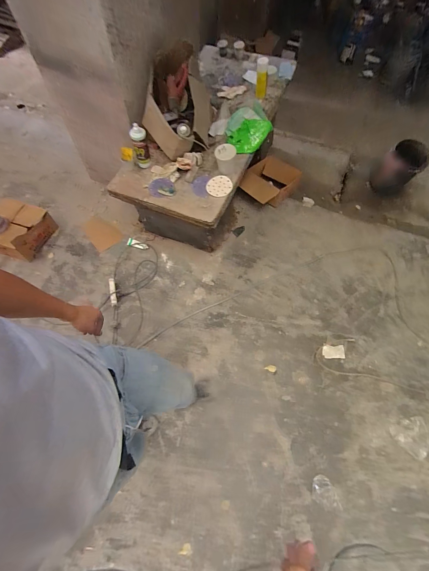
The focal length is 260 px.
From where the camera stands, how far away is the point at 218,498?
3.862 ft

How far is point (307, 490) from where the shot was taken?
120.3cm

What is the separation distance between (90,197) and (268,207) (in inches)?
51.36

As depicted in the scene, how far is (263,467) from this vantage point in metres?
1.235

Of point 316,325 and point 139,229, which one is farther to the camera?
point 139,229

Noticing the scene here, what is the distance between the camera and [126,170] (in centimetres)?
152.3

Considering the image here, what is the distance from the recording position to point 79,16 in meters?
1.093

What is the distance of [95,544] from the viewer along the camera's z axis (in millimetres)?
1101

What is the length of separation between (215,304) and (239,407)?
596 mm

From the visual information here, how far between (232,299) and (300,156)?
4.778 ft

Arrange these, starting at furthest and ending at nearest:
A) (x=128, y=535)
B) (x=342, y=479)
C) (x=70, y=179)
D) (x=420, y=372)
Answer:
(x=70, y=179)
(x=420, y=372)
(x=342, y=479)
(x=128, y=535)

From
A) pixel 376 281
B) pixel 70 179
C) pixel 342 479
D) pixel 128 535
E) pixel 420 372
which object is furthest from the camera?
pixel 70 179

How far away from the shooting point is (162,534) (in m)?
1.125

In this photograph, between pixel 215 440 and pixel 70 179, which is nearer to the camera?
pixel 215 440

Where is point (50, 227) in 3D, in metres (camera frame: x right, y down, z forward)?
(-1.050, -0.374, 1.668)

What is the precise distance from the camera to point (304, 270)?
1.755m

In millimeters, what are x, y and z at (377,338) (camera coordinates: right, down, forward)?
(970, 313, 1549)

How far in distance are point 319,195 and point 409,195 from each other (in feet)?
2.087

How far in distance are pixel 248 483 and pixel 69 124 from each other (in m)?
2.194

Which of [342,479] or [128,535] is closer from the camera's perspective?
[128,535]

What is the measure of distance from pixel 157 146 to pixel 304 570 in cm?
182.5

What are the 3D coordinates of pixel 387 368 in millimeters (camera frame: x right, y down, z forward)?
(972, 466, 1464)

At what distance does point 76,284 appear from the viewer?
5.344 ft
